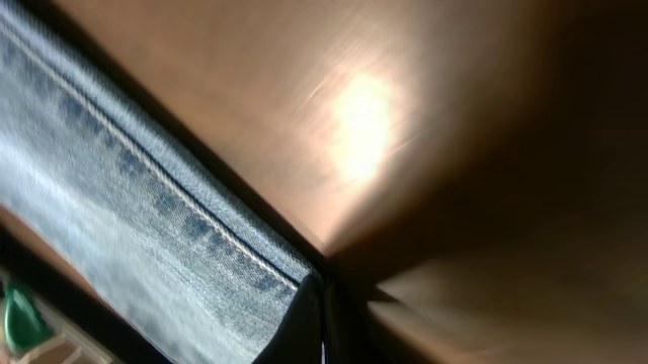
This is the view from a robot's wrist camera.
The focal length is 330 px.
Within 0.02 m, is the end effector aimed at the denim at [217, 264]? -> no
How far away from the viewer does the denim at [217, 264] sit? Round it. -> 0.11 m
